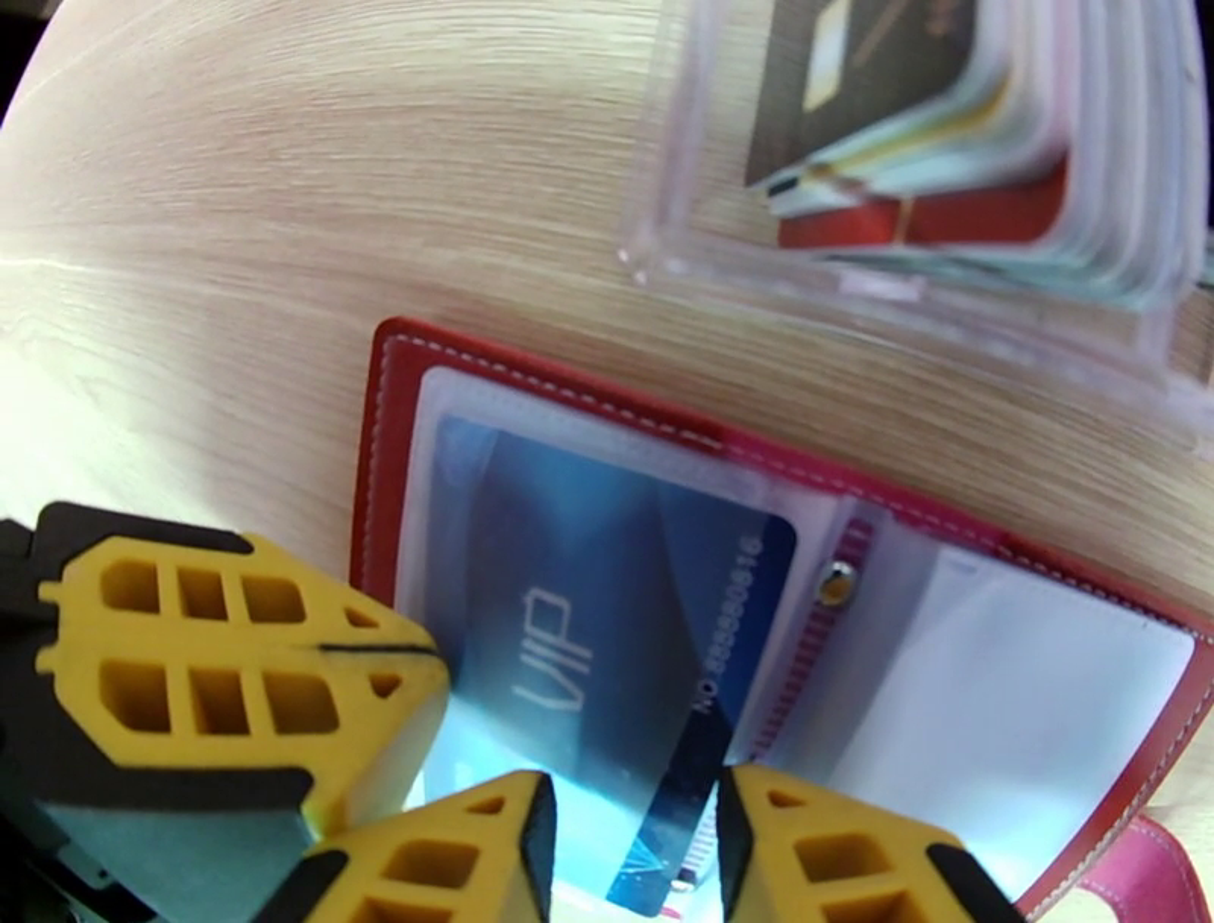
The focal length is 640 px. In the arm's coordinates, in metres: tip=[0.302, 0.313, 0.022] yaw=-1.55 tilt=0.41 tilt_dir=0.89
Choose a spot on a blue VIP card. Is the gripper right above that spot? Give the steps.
Blue VIP card: at (592, 607)
Going straight down, the gripper lands at: (651, 778)
Error right in the image ≈ -0.008 m
Error up in the image ≈ 0.029 m
Image right, in the arm's axes = (cos(yaw), sin(yaw)) = (cos(-1.55), sin(-1.55)) = (0.021, -1.000)
Image up, in the arm's axes = (-sin(yaw), cos(yaw)) = (1.000, 0.021)
Move = error right · image right + error up · image up = -0.008 · (0.021, -1.000) + 0.029 · (1.000, 0.021) = (0.029, 0.009) m
Goal = tip + move = (0.302, 0.313) + (0.029, 0.009) = (0.331, 0.322) m
Length of the move = √(0.029² + 0.009²) = 0.030 m
Lined up (within 0.02 m)? 0.030 ≥ 0.02, so no
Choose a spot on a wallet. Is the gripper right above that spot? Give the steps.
Wallet: at (398, 456)
Going straight down, the gripper lands at: (651, 778)
Error right in the image ≈ -0.046 m
Error up in the image ≈ 0.049 m
Image right, in the arm's axes = (cos(yaw), sin(yaw)) = (cos(-1.55), sin(-1.55)) = (0.021, -1.000)
Image up, in the arm's axes = (-sin(yaw), cos(yaw)) = (1.000, 0.021)
Move = error right · image right + error up · image up = -0.046 · (0.021, -1.000) + 0.049 · (1.000, 0.021) = (0.048, 0.047) m
Goal = tip + move = (0.302, 0.313) + (0.048, 0.047) = (0.350, 0.360) m
Length of the move = √(0.048² + 0.047²) = 0.067 m
Lined up (within 0.02 m)? 0.067 ≥ 0.02, so no
